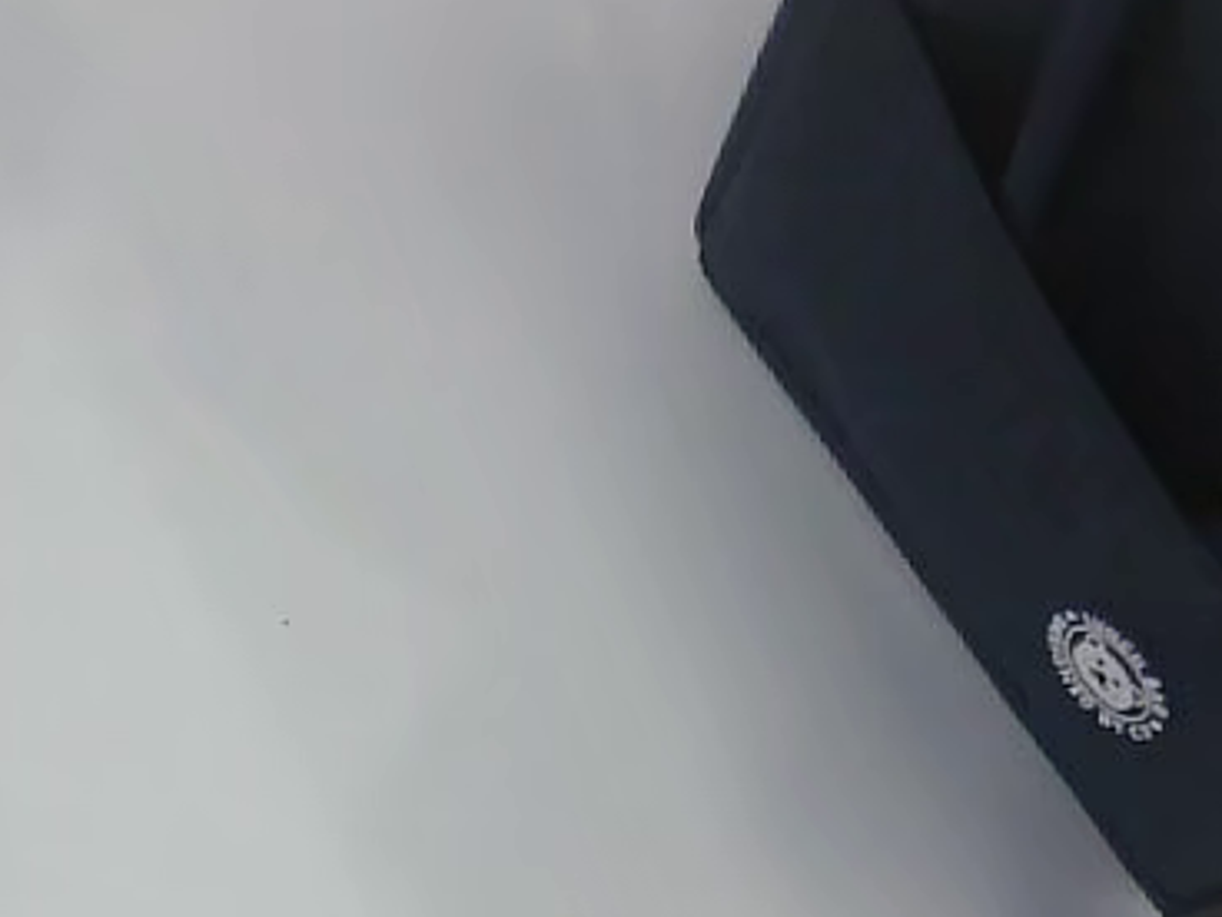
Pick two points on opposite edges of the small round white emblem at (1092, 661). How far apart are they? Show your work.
True size ≈ 3.2 cm
Edges: (1050, 619), (1161, 730)
Size in the image = √((1161 − 1050)² + (730 − 619)²) = 157 px
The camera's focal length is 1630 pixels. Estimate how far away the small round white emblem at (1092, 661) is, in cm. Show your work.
Distance from the camera = focal length × true size / size in the image = 1630 × 3.2 / 157 = 33.2 cm
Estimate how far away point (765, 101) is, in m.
0.34
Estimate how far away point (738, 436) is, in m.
0.41
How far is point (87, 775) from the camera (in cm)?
36.3
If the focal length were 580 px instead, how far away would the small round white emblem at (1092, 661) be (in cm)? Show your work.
Distance from the camera = focal length × true size / size in the image = 580 × 3.2 / 157 = 11.8 cm
